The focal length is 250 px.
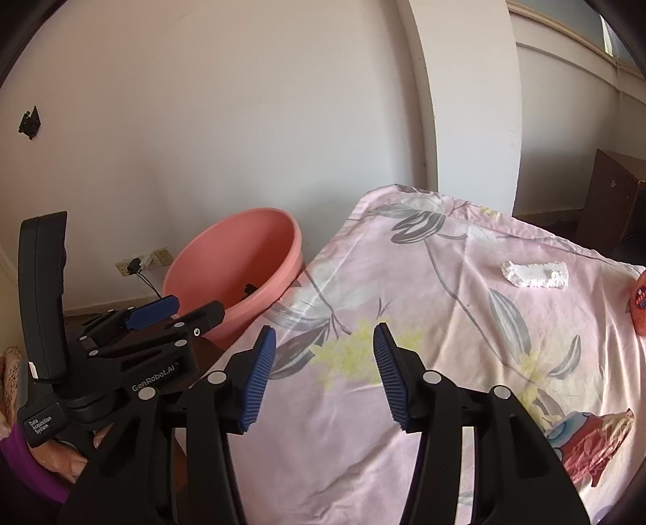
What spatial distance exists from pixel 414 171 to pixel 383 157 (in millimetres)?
104

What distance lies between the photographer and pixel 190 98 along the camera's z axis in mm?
499

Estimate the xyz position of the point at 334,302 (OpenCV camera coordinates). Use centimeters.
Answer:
(1.1, 3.9, 26.2)

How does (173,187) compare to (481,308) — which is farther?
(173,187)

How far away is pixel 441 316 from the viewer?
21.7 cm

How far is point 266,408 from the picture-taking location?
19.2cm

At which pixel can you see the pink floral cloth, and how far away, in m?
[444, 323], 0.212 m

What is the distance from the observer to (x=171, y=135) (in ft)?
1.861

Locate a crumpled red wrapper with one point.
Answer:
(594, 448)

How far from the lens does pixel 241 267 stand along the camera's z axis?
0.442 meters

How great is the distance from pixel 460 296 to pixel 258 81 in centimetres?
64.3

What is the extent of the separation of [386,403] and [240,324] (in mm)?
172

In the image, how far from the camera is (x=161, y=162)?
2.050 feet

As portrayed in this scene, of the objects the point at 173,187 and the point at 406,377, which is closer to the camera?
the point at 406,377

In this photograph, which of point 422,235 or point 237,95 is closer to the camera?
point 422,235

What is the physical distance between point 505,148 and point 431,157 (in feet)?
0.716

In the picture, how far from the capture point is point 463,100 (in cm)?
40.6

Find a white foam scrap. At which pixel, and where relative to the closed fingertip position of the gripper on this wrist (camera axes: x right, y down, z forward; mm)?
(535, 274), offset (230, -26, 70)

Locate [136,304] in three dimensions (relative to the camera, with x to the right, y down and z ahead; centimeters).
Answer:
(-110.1, 22.7, 114.3)

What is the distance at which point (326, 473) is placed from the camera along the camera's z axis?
14.0 cm
